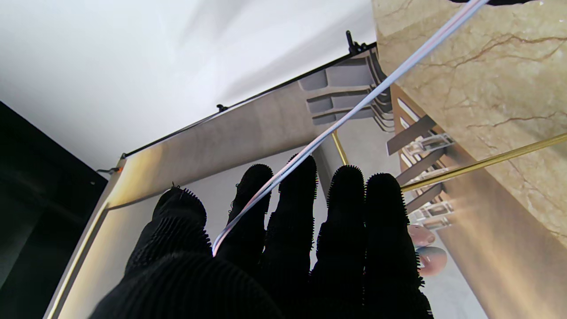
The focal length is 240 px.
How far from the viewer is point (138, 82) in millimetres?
1573

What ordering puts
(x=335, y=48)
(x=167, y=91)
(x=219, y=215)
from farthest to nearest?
(x=167, y=91)
(x=335, y=48)
(x=219, y=215)

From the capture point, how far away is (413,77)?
601 mm

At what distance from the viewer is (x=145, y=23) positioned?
1.336m

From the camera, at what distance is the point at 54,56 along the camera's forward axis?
56.06 inches

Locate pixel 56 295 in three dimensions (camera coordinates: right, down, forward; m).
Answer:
(-0.649, 0.376, 0.699)

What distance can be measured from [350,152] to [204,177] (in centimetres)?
48.6

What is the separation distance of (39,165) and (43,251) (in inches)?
25.06

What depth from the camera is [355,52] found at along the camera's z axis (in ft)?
2.823

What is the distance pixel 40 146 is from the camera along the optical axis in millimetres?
1835

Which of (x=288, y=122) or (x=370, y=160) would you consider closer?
(x=370, y=160)

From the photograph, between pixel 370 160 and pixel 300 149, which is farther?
pixel 300 149

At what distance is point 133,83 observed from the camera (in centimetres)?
158.1

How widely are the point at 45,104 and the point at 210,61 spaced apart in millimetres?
1213

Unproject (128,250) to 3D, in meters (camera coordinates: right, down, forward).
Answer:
(-0.445, 0.247, 0.721)

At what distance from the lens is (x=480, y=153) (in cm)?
44.7

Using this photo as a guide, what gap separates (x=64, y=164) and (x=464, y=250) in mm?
2592

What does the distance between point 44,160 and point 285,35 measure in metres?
2.029

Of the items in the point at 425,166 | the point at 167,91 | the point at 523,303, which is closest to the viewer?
the point at 523,303

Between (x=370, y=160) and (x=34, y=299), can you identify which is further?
(x=34, y=299)

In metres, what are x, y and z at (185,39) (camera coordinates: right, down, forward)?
(-0.533, -0.755, 1.415)

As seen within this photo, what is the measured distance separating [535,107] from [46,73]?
2.204m

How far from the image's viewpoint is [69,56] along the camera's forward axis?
1.425 m
